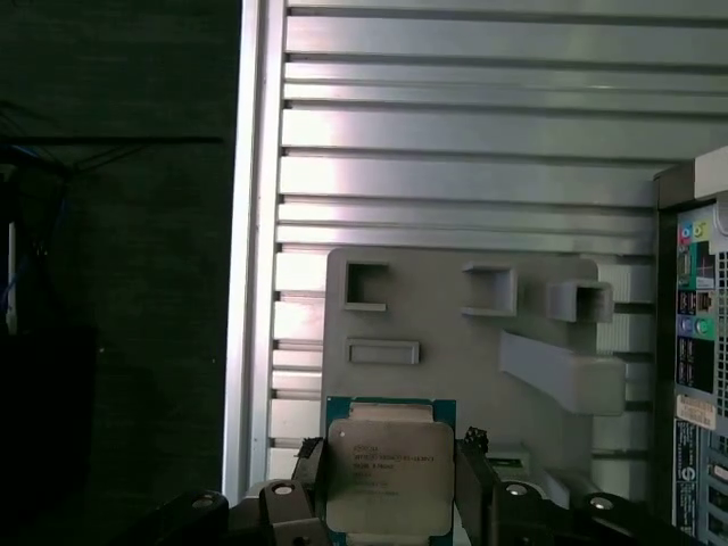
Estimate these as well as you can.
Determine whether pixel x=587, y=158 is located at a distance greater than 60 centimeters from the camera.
no

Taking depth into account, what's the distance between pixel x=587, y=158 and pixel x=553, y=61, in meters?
Looks like 0.085 meters.

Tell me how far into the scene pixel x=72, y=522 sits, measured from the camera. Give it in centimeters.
Around 121.8 centimeters.

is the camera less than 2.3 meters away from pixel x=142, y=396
yes

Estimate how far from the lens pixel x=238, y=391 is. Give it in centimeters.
Roughly 36.7 centimeters.

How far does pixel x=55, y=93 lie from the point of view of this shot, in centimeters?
125.0 centimeters, roughly.

